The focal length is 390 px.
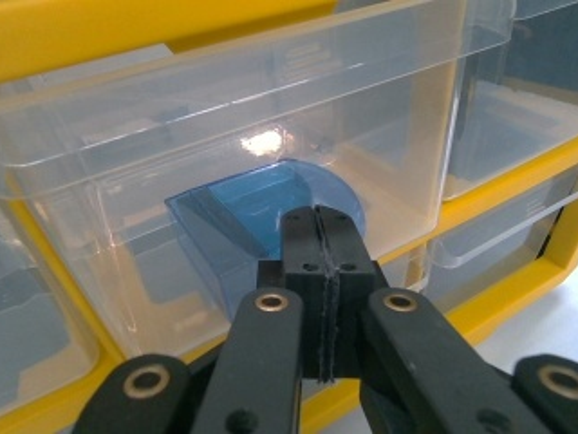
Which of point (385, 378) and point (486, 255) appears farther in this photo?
point (486, 255)

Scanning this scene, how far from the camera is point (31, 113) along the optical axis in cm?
7.2

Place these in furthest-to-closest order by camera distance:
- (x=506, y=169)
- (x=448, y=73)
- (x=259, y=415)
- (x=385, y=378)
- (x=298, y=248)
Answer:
(x=506, y=169)
(x=448, y=73)
(x=298, y=248)
(x=385, y=378)
(x=259, y=415)

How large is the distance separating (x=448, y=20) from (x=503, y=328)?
207mm

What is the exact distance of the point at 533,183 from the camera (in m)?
0.181

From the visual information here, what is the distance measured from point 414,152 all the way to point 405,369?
0.314ft

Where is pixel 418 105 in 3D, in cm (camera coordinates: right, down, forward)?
(4.2, -3.6, 12.9)

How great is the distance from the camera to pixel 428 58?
0.113 m

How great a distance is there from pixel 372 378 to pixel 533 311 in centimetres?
23.1

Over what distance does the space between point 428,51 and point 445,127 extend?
3.1 centimetres

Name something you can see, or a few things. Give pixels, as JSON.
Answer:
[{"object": "clear drawer", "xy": [188, 170]}]

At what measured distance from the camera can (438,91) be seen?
0.126m

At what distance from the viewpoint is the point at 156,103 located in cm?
6.7

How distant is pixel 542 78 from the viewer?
0.503ft

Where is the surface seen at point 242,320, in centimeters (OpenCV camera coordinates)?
(-0.8, 1.8, 6.8)

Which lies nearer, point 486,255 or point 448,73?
point 448,73

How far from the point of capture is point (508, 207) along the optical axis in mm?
178

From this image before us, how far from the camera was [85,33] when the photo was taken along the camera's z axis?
0.068 m
